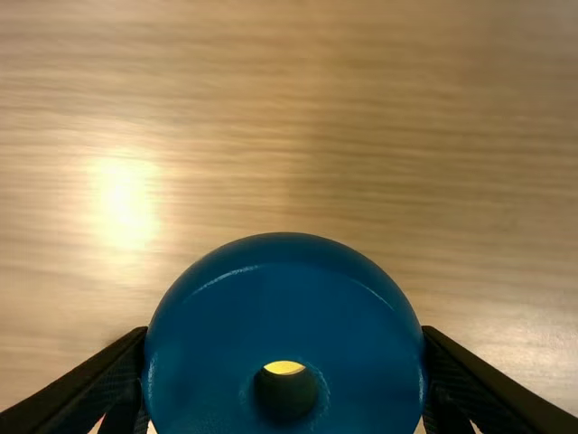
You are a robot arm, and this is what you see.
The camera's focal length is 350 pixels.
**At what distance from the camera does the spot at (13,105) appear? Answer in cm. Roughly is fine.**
The depth is 15 centimeters.

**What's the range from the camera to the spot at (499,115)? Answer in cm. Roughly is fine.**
It's about 15 centimeters away.

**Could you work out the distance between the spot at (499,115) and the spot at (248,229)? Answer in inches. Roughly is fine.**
approx 5 inches

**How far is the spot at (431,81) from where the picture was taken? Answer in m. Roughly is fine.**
Around 0.14 meters.

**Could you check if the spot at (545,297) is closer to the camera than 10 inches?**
yes

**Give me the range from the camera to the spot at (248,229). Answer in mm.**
Roughly 167 millimeters from the viewpoint.

